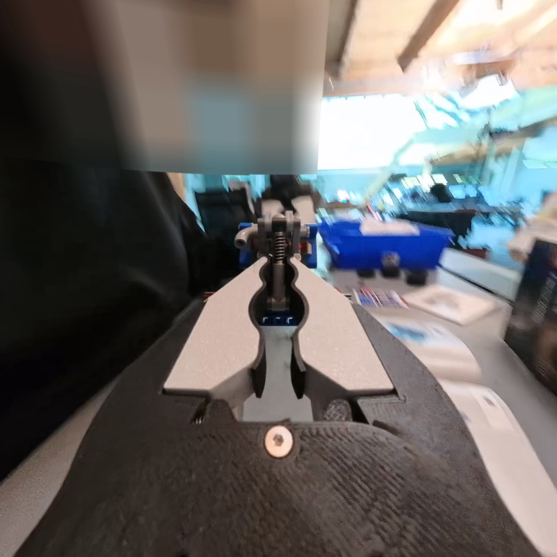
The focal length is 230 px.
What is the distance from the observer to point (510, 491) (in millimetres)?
151

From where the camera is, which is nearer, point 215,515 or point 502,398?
point 215,515

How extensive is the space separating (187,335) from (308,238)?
115 millimetres

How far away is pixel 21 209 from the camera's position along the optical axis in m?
0.19

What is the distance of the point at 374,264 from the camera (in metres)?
0.64

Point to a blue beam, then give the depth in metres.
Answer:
(278, 321), 0.148 metres

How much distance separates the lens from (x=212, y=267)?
46.2 centimetres

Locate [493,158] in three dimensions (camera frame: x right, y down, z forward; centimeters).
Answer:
(432.9, -242.0, 470.3)

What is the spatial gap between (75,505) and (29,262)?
0.23 m

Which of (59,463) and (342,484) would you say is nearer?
(342,484)

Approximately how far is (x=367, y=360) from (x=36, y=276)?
0.26 m

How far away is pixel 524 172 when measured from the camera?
15.040 ft

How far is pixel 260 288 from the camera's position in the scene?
0.337ft

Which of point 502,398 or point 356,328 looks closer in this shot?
point 356,328

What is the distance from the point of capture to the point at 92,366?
233mm

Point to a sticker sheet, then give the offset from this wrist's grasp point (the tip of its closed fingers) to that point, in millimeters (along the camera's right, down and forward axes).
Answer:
[376,296], offset (196, 51, 311)

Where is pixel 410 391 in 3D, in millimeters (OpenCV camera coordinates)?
(36, 31, 63)

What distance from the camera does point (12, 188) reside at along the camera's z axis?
0.601 ft

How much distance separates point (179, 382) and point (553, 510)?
238 millimetres
